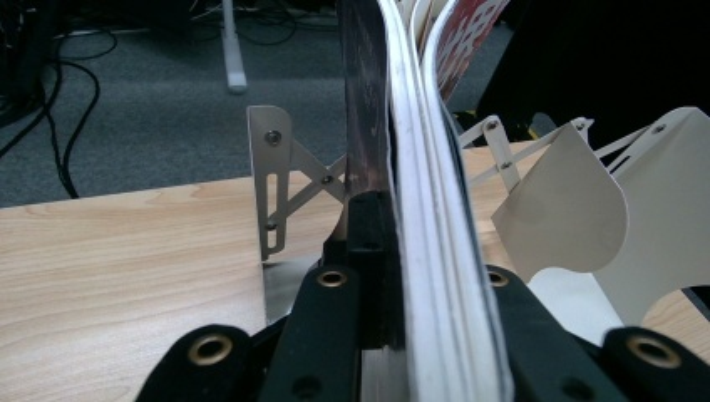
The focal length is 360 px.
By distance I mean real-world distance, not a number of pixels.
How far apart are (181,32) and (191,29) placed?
4.7cm

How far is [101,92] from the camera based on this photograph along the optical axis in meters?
1.299

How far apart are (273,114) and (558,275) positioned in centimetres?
33.2

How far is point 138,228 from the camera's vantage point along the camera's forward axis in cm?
32.0

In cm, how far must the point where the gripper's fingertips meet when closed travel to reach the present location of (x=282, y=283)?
22.0

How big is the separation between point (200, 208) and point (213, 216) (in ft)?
0.053

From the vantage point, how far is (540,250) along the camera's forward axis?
0.316 meters

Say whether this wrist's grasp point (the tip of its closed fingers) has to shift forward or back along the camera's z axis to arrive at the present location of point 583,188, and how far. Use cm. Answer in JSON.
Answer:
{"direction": "forward", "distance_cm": 15.1}

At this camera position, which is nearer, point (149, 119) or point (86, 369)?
point (86, 369)

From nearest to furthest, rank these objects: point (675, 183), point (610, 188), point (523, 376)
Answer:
point (523, 376)
point (610, 188)
point (675, 183)

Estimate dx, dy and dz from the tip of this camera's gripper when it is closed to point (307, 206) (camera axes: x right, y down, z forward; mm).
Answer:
(-58, -2, 254)

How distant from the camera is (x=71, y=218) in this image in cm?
31.4

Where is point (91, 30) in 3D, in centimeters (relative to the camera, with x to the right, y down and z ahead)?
(-109.7, -70.9, 149.7)

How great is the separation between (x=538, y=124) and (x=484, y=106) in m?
0.319

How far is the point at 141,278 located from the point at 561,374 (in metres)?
0.319

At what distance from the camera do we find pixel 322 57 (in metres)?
1.693

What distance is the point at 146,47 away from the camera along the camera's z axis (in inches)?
58.98

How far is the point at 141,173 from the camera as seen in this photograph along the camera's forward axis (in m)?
1.122

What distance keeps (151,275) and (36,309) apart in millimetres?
78

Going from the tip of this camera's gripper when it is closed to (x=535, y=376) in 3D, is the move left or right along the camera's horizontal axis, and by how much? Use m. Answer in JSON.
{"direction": "right", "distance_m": 0.016}

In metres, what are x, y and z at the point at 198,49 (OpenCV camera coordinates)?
(-0.677, -0.657, 1.559)

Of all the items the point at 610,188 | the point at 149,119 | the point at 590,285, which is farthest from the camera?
the point at 149,119

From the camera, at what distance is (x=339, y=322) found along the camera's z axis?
6.4 centimetres

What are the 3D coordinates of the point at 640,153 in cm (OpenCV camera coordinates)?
(25.2, -4.3, 31.9)

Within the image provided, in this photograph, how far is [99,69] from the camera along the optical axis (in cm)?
136.9

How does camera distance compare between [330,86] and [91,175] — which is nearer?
[91,175]

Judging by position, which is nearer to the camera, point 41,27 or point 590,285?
point 590,285
